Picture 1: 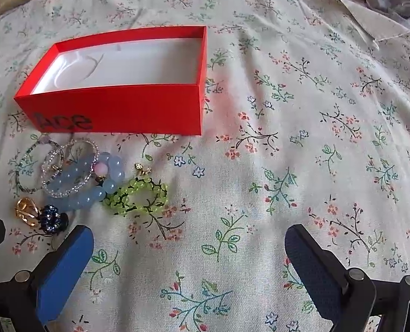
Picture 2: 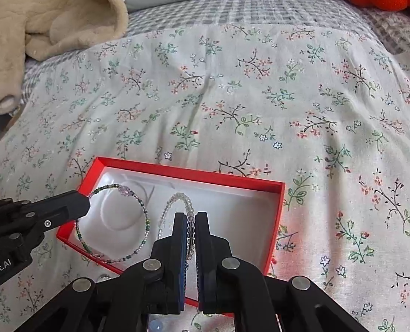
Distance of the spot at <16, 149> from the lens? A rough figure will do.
0.37 m

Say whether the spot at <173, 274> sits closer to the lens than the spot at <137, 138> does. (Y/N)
Y

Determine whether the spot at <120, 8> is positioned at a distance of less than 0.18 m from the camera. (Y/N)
N

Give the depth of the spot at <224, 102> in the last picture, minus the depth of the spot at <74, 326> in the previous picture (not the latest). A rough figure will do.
0.19 m

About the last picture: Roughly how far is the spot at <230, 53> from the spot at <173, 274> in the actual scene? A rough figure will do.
0.35 m

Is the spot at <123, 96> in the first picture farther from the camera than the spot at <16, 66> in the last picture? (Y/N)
N

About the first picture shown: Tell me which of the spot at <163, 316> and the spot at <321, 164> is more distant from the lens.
the spot at <321, 164>

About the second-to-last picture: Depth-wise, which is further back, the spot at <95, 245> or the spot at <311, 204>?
the spot at <311, 204>

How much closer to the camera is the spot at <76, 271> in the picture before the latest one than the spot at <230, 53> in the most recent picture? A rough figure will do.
0.25 m

